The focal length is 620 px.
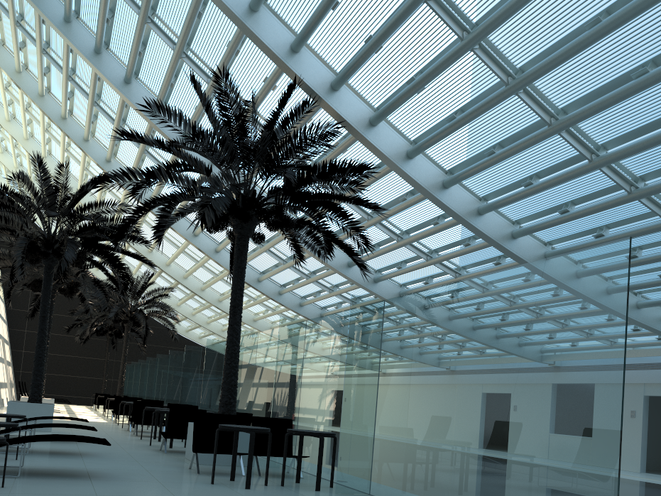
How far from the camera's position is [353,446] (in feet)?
25.8

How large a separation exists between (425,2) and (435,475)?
263 inches

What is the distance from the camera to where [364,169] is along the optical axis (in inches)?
458

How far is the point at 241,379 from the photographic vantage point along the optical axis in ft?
43.2

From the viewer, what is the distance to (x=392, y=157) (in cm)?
1243

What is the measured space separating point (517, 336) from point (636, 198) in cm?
599

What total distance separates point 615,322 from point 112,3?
46.1 feet

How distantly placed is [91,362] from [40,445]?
2900 cm

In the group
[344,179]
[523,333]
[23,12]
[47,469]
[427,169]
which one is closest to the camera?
[523,333]

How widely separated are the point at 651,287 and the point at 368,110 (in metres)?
6.96

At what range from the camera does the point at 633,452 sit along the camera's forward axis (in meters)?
17.7

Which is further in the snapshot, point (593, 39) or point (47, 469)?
point (593, 39)

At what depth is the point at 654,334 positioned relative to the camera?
16042 millimetres

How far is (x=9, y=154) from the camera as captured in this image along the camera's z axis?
3250 centimetres

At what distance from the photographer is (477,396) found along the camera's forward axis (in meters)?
6.25

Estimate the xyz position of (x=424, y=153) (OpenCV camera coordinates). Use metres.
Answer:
(1.86, -1.83, 12.89)

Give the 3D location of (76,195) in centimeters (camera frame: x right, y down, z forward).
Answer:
(-608, -123, 1516)

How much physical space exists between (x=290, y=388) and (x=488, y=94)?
5.91 meters

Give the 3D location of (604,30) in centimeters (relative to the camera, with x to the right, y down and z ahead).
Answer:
(342, -266, 843)

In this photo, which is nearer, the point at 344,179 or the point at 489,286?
the point at 489,286

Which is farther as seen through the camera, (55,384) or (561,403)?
(55,384)

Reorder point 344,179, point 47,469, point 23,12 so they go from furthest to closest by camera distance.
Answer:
1. point 23,12
2. point 344,179
3. point 47,469

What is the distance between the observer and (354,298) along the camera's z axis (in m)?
8.31
